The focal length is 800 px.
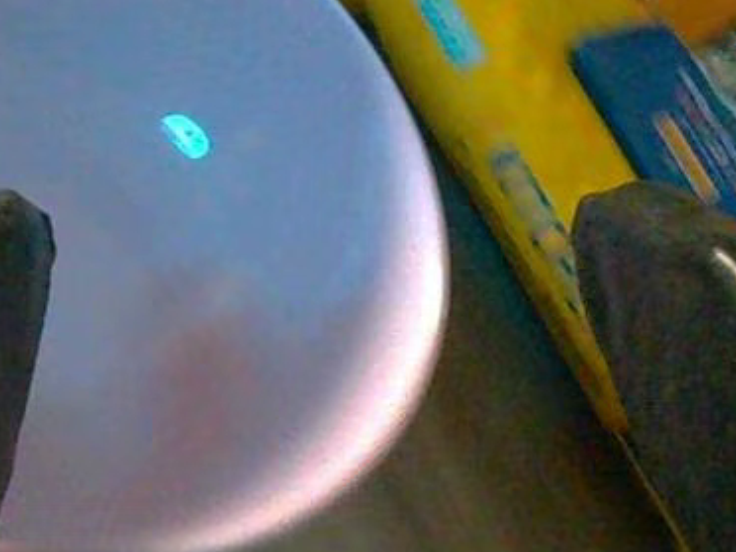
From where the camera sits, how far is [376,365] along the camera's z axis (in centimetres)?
14.6

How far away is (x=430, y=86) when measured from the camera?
241 mm

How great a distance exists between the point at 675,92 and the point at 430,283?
0.148 m

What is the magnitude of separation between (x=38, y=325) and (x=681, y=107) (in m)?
0.222

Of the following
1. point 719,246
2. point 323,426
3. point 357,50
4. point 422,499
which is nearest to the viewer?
point 719,246

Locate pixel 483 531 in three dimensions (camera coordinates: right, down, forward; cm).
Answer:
(2.9, 6.6, 22.1)

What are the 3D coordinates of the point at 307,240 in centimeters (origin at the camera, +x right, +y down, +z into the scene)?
(-1.3, -0.8, 17.0)

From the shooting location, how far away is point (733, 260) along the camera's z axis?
76 mm

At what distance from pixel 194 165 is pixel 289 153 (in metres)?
0.023

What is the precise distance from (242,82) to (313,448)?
8.4 cm

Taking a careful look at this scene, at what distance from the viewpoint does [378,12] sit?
0.242m

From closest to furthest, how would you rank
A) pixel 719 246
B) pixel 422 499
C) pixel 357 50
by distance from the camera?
pixel 719 246 < pixel 357 50 < pixel 422 499

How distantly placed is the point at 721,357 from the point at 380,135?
102mm

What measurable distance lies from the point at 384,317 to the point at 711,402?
0.081 metres

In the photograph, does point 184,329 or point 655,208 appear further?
point 184,329

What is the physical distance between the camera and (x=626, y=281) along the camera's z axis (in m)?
0.091

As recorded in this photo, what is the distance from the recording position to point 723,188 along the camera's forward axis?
25.3cm

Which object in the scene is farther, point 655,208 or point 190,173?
point 190,173

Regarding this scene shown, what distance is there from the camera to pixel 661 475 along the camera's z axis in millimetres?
86

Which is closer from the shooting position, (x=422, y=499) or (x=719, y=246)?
(x=719, y=246)

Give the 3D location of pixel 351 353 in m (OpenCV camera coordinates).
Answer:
(-0.004, 0.014, 0.151)

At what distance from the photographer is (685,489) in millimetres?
82

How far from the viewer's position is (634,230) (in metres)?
0.089
